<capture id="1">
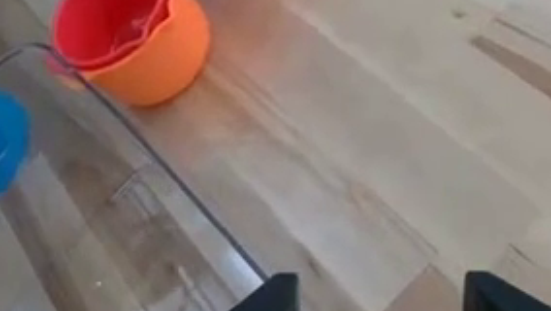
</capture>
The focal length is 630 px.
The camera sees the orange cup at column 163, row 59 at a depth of 37.2 centimeters.
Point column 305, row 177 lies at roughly 33.6 centimeters from the camera.
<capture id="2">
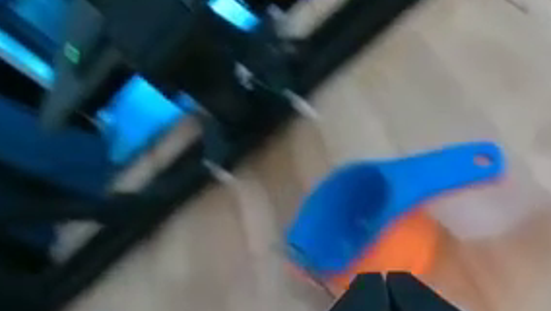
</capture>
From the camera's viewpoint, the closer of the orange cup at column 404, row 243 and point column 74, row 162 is the orange cup at column 404, row 243.
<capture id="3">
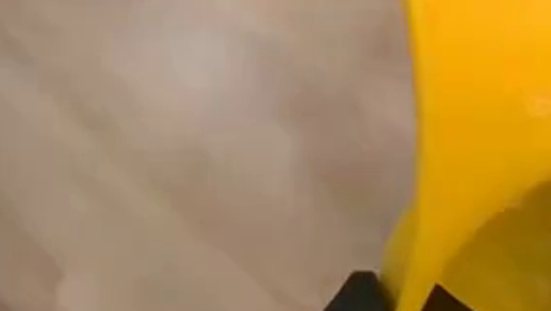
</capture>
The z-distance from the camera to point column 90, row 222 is 25.6 centimeters.
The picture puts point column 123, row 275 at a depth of 24.4 centimeters.
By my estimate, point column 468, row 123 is 9.1 centimeters from the camera.
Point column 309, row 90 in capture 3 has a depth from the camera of 21.2 centimeters.
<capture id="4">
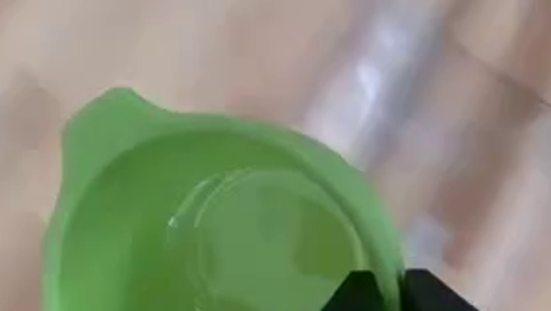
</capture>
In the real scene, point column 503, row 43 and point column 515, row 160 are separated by 7.5 centimeters, point to point.
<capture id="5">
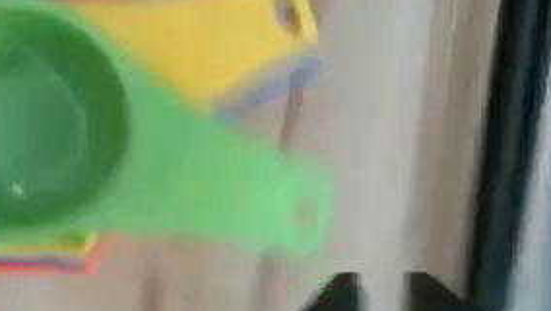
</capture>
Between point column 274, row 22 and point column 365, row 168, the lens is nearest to point column 274, row 22.
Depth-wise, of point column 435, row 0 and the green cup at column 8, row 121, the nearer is the green cup at column 8, row 121.
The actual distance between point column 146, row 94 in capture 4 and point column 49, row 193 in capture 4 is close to 7.6 centimeters.
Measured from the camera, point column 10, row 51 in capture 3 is 28.9 centimeters away.
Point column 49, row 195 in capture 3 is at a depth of 26.9 centimeters.
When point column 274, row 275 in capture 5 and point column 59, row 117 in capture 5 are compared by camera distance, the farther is point column 274, row 275 in capture 5.
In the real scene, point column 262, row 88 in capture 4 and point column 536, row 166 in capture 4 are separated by 17.3 centimeters, point to point.
